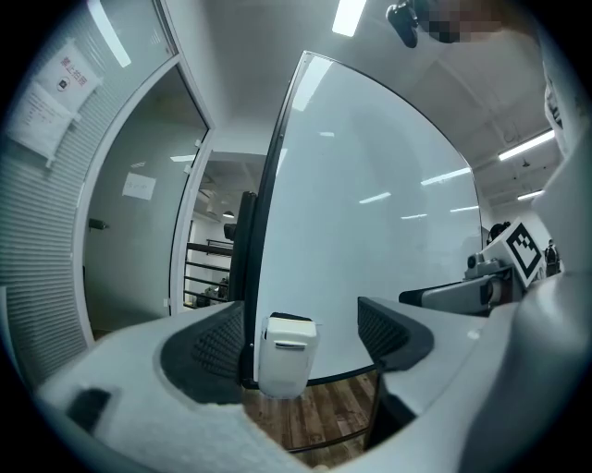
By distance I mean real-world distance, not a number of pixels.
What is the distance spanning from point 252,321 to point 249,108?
7.488 ft

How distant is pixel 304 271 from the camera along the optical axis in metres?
0.202

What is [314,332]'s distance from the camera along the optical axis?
0.132 metres

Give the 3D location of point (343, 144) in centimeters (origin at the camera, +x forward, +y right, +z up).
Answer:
(23.7, 8.9, 17.7)

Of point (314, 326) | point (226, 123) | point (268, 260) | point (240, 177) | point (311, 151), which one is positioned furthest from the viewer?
point (240, 177)

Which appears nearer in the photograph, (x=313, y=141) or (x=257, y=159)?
(x=313, y=141)

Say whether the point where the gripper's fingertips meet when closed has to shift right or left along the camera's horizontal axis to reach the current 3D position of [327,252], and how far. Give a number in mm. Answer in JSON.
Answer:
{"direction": "right", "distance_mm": 38}

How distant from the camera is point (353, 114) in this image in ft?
0.831

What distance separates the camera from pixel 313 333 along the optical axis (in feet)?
0.428

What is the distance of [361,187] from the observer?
0.238 m

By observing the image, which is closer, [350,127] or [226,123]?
[350,127]

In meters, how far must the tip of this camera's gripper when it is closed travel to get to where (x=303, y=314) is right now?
0.110

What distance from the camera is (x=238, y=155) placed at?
4.767ft

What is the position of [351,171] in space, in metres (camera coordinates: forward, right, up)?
(0.236, 0.100, 0.119)

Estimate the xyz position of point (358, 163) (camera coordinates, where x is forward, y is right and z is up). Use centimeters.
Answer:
(24.1, 11.7, 14.1)

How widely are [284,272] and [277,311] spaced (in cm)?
6.1

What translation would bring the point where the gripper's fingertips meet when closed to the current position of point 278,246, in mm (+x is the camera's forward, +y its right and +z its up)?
(86, -35, 38)

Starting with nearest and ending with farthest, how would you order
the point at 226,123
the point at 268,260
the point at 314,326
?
1. the point at 314,326
2. the point at 268,260
3. the point at 226,123

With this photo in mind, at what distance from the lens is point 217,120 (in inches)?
48.12

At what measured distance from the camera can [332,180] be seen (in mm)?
225

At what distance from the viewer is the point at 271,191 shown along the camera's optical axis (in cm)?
19.7

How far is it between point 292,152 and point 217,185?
3.141 metres

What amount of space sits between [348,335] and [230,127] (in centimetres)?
214.0

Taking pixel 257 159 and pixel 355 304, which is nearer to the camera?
pixel 355 304

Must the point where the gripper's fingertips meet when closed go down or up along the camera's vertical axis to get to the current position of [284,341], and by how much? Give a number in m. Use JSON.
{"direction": "down", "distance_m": 0.055}

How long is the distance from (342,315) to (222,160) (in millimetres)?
1998

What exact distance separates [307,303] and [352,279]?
86 mm
